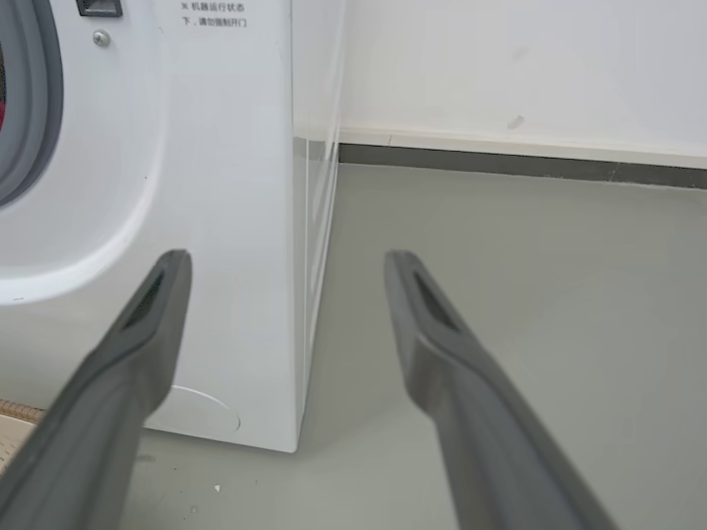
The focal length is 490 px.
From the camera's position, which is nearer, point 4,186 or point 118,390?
point 118,390

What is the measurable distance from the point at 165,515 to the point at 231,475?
79 millimetres

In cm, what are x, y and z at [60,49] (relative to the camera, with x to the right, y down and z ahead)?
(-16.2, -12.0, 24.4)

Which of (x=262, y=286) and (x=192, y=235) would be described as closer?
(x=192, y=235)

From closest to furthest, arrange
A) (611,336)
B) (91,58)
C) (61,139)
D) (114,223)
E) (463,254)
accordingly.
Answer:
(91,58), (61,139), (114,223), (611,336), (463,254)

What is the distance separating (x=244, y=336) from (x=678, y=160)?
87.7cm

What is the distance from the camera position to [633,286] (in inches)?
31.46

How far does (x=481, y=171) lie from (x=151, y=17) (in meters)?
0.838

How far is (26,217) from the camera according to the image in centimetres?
34.0

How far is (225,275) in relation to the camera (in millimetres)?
338

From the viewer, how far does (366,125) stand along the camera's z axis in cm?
92.8

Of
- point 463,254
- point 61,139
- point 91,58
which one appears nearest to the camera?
point 91,58

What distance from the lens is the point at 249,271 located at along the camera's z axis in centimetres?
33.4

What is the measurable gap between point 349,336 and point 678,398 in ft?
1.356

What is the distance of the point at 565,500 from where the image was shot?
66 millimetres

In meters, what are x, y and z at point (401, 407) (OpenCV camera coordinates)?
(0.057, 0.174, 0.628)

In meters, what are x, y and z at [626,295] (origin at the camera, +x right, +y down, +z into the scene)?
(0.399, 0.043, 0.787)

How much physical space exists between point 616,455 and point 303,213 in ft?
1.627

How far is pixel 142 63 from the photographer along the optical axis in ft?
0.803

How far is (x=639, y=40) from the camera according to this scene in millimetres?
799

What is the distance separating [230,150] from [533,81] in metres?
0.737

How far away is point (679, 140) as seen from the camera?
36.05 inches
